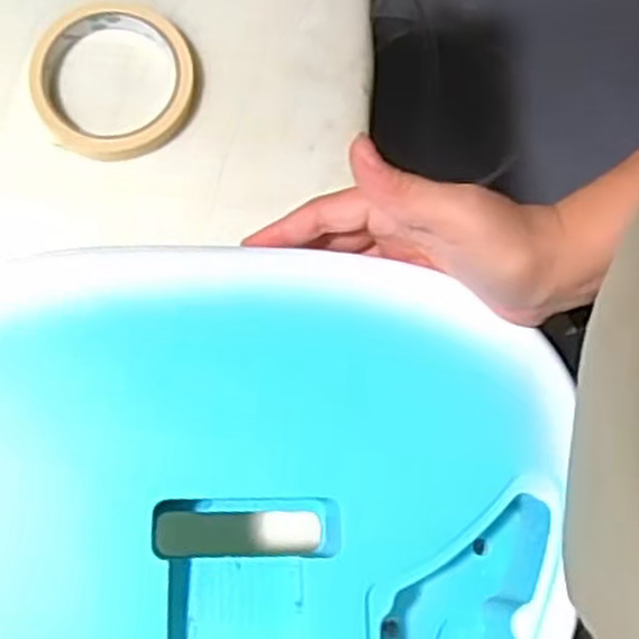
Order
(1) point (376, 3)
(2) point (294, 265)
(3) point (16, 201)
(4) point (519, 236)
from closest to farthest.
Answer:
(4) point (519, 236)
(2) point (294, 265)
(3) point (16, 201)
(1) point (376, 3)

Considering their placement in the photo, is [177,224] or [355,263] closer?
[355,263]

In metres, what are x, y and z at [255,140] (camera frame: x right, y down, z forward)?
(-0.038, -0.106, 0.490)

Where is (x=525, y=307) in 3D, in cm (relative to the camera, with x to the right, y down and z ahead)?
(8.8, -0.5, 36.6)

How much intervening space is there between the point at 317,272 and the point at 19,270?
13.0cm

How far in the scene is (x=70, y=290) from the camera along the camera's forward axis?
13.75 inches

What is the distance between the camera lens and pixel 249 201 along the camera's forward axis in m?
0.486

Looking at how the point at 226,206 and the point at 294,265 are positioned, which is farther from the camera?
the point at 226,206

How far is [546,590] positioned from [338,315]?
145 millimetres

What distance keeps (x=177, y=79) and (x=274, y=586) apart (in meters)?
0.293

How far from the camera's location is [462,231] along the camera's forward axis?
0.337 metres

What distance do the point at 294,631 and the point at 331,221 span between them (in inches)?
7.10

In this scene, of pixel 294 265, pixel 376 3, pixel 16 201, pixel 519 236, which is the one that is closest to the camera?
pixel 519 236

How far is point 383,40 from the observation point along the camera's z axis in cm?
128.5

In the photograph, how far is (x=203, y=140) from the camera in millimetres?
486

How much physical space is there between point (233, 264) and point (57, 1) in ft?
0.797

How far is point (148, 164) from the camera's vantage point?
1.587 ft

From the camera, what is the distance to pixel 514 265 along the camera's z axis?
1.119ft

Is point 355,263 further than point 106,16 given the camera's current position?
No

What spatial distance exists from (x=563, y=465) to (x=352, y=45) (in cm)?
29.0

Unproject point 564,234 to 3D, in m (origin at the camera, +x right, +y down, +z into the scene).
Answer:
(0.100, -0.035, 0.351)

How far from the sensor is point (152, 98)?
0.489 m

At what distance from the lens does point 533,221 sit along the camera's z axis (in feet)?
1.145
